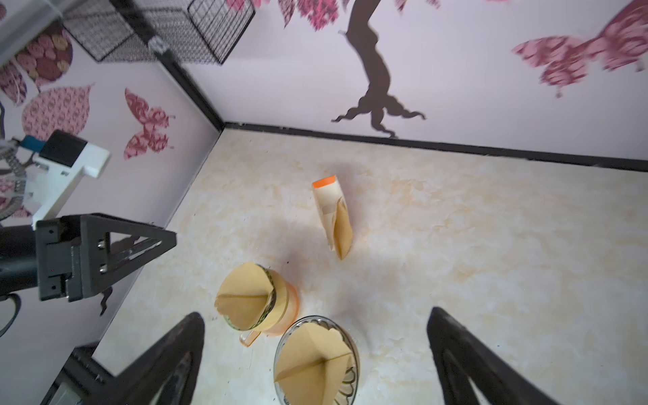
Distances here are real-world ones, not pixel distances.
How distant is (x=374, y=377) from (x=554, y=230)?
16.75 inches

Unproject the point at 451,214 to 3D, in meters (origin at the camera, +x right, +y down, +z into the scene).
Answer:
(0.299, 0.045, 0.494)

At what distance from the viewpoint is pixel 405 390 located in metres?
0.385

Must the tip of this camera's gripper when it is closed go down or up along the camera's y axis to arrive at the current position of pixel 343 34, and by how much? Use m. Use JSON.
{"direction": "up", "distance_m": 0.362}

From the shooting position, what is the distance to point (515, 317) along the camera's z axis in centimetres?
39.0

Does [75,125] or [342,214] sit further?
[75,125]

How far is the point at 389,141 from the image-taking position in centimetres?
63.8

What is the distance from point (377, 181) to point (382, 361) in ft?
1.168

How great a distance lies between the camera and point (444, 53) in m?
0.446

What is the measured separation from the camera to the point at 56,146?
22.2 cm

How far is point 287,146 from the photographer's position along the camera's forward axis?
0.715 meters

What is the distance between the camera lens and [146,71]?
637 mm

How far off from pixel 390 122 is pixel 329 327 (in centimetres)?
50.3

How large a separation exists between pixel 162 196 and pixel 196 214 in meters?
0.156

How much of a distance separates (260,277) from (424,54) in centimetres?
51.7

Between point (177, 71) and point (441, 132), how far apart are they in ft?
2.563

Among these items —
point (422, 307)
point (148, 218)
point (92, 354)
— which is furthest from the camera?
point (148, 218)

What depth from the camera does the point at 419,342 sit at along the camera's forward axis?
409 millimetres

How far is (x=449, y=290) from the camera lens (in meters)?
0.433

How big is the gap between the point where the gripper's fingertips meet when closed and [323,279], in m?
0.430

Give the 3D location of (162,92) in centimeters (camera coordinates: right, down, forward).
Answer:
(-45.7, -28.1, 68.4)

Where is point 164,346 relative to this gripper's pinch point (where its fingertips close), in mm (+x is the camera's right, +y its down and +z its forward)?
(-48, -3, -21)

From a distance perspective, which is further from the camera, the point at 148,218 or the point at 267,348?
the point at 148,218

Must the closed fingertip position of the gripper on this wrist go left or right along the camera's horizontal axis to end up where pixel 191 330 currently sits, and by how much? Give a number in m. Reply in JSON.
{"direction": "left", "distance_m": 0.045}

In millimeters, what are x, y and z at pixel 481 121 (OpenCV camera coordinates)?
(388, -154, 527)

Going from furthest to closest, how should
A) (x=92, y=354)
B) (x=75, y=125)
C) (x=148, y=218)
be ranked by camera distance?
1. (x=148, y=218)
2. (x=92, y=354)
3. (x=75, y=125)

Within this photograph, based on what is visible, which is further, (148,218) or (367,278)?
(148,218)
